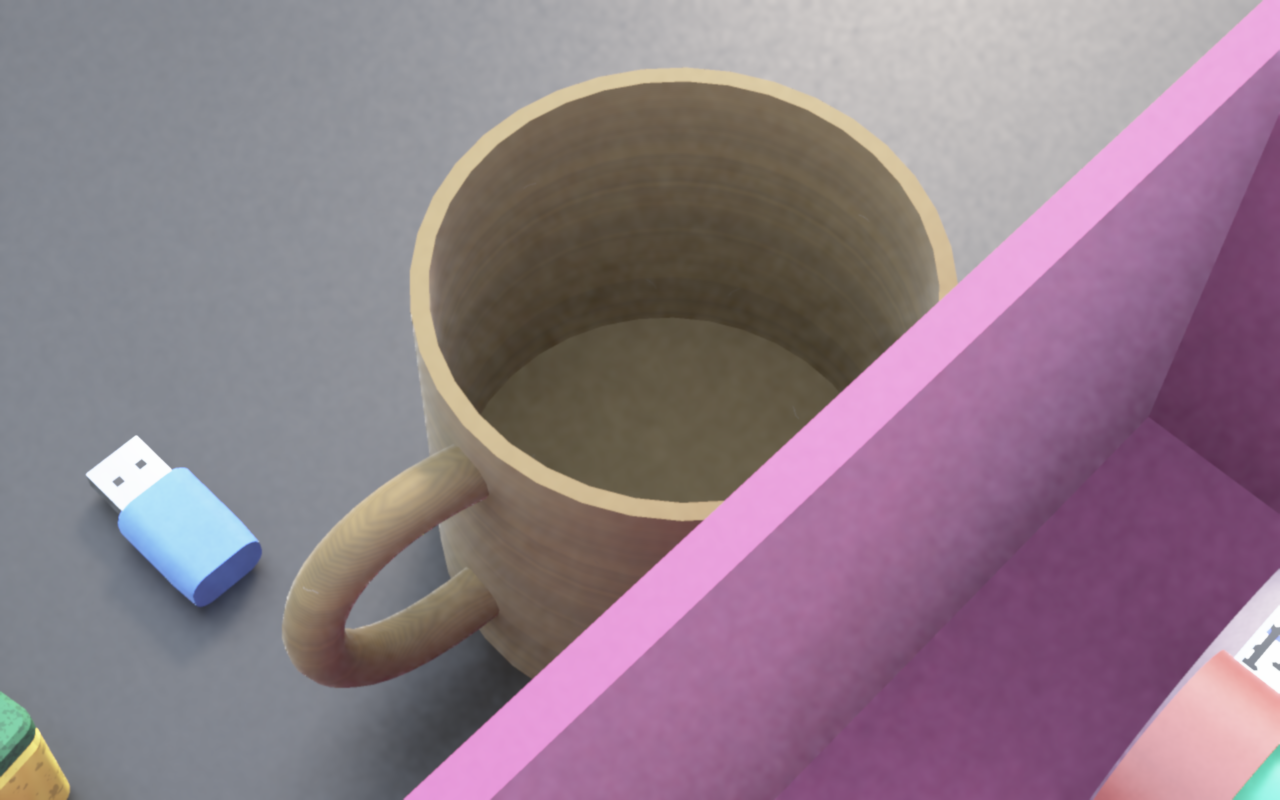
Q1. Does the mug located at (618, 350) lie beyond 0.3 meters of the camera? Answer in JSON.
A1. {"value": true}

Q2. how far between the plug located at (175, 522) and the mug located at (618, 350)
(Unit: m) Answer in JSON.
A2. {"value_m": 0.091}

Q3. For my depth test, please say which of the spot at pixel (651, 74) and the spot at pixel (776, 666) is the farther object. Answer in JSON.
A3. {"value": "spot at pixel (651, 74)"}

Q4. is the plug located at (175, 522) closer than 0.2 meters to the camera
Answer in JSON.
A4. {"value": false}

Q5. Which is more close to camera, the spot at pixel (961, 365) or the spot at pixel (524, 278)? Answer in JSON.
A5. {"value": "spot at pixel (961, 365)"}

Q6. camera to the spot at pixel (1154, 488) distance pls
(Unit: m) Answer in JSON.
A6. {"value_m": 0.402}

